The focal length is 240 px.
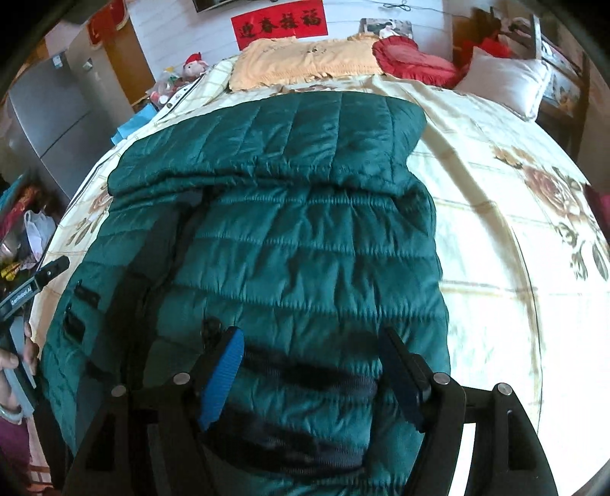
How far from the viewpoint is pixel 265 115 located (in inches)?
8.79

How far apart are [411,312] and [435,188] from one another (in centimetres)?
16.4

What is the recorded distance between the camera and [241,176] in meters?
0.21

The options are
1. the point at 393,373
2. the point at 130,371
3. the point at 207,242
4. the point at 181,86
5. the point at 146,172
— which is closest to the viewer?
the point at 393,373

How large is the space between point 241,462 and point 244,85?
3.793 ft

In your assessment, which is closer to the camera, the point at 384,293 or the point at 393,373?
the point at 393,373

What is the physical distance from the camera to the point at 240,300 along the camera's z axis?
15.2 centimetres

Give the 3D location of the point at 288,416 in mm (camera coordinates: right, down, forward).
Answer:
(-10, 78, 110)

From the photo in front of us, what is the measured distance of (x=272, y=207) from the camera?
0.656 feet

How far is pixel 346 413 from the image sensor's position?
0.11 meters

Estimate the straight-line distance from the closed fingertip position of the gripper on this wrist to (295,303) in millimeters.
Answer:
24

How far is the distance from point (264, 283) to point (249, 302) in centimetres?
1.7

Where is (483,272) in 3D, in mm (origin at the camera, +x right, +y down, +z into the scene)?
(147, 1, 157)

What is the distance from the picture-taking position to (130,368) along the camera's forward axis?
132 millimetres

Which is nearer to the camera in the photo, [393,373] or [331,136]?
[393,373]

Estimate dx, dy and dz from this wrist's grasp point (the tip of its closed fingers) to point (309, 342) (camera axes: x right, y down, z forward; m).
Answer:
(0.000, 0.004, 0.002)

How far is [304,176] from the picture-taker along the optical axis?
0.19 meters

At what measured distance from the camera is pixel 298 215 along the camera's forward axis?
189mm

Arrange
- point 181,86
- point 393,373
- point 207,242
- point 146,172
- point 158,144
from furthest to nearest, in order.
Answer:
point 181,86 > point 158,144 > point 146,172 > point 207,242 > point 393,373

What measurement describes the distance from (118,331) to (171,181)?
0.17 m

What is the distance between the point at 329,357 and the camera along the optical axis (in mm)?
125

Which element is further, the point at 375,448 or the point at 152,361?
the point at 152,361

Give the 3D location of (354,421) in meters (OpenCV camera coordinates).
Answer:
(0.025, 0.079, 0.104)

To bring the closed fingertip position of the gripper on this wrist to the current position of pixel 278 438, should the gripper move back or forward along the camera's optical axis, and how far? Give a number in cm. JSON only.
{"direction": "back", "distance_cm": 2.5}

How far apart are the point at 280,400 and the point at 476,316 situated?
0.487ft

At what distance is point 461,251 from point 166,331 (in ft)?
0.81

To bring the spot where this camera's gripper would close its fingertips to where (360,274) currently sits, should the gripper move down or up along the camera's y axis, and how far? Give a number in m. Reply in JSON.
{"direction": "up", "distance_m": 0.034}
